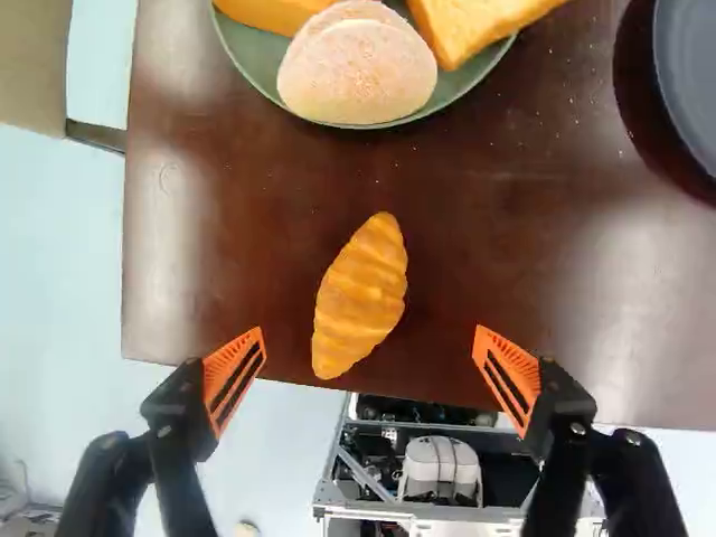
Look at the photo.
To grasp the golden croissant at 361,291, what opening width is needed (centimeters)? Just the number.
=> 6.6
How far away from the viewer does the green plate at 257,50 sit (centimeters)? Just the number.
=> 22.0
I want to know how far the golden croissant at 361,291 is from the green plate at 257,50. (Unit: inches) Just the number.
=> 8.7
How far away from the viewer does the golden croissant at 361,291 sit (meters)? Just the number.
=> 0.196
